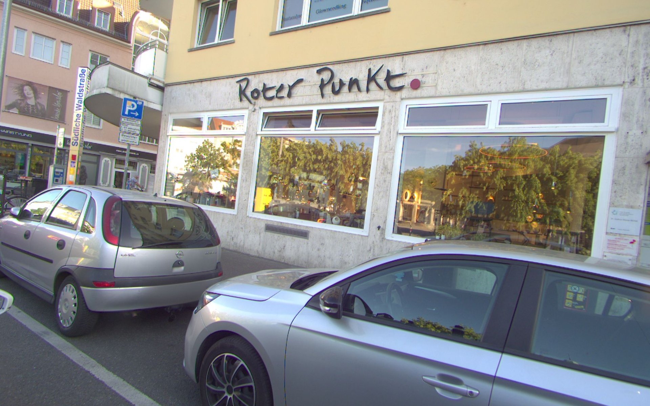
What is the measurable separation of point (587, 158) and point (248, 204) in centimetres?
794

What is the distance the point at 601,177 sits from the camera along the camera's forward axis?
233 inches

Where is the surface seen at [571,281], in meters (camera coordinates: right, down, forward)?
(1.17, 0.32, 1.59)

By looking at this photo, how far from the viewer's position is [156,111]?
33.6 feet

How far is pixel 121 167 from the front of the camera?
25021 millimetres

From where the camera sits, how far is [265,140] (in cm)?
849

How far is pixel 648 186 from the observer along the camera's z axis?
14.9 ft

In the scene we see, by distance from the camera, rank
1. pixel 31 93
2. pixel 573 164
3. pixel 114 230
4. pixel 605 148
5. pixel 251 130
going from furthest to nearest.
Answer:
pixel 31 93
pixel 573 164
pixel 251 130
pixel 605 148
pixel 114 230

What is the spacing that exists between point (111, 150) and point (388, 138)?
24539 mm

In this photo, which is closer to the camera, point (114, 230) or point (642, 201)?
point (114, 230)

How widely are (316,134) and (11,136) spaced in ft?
78.3

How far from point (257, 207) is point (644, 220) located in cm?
723

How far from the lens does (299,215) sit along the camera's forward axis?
26.2 feet

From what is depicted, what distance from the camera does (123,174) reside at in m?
28.8

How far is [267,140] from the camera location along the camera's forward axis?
8551 millimetres

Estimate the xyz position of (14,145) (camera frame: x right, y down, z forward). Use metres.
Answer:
(-20.25, -4.16, 21.67)

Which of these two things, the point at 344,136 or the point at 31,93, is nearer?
the point at 344,136

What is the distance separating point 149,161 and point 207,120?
1944 centimetres

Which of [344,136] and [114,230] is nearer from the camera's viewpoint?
[114,230]

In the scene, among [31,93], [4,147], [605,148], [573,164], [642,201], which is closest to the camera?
[642,201]

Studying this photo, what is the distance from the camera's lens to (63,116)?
883 inches

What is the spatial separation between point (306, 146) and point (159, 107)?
21.7 feet

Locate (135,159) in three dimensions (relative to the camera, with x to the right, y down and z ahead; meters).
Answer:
(-14.39, -3.84, 25.21)
